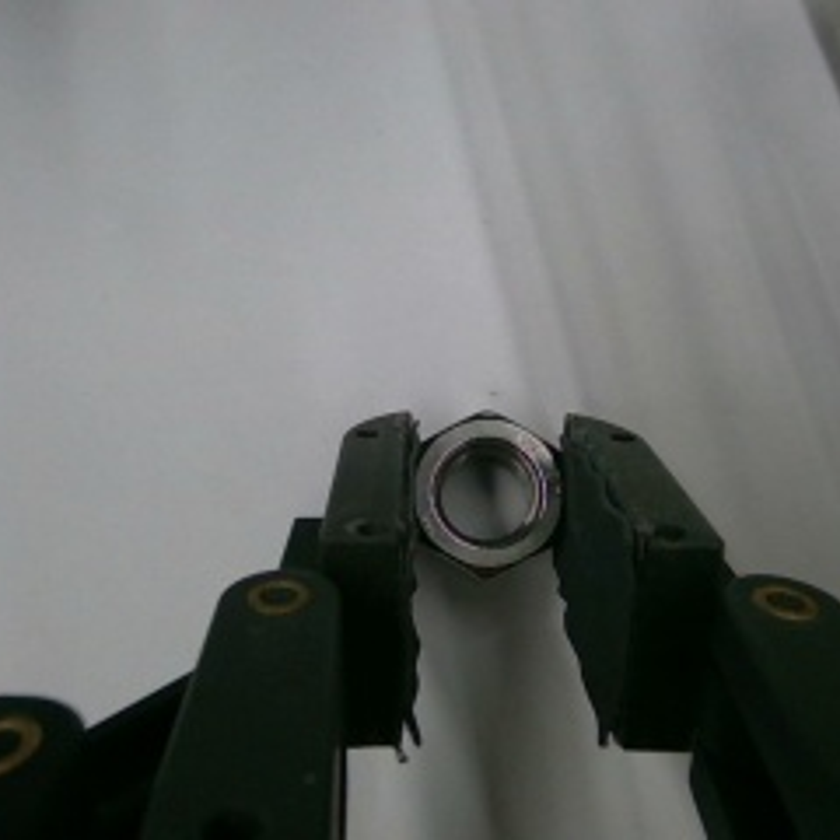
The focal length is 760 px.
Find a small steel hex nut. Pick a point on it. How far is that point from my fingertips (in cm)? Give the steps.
Where the fingertips would meet: pixel (472, 464), depth ≈ 11.2 cm
Small steel hex nut: pixel (488, 442), depth ≈ 9.5 cm
Forward = object depth − fingertip depth = 9.5 − 11.2 = -1.7 cm
Right of the fingertips ≈ 0.1 cm
Down from the fingertips ≈ -0.4 cm
Straight-line distance = √(forward² + right² + down²) = √((-1.7)² + 0.1² + (-0.4)²) = 1.7 cm
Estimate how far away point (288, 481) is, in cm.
12.2
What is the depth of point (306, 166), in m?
0.14
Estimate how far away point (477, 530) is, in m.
0.10
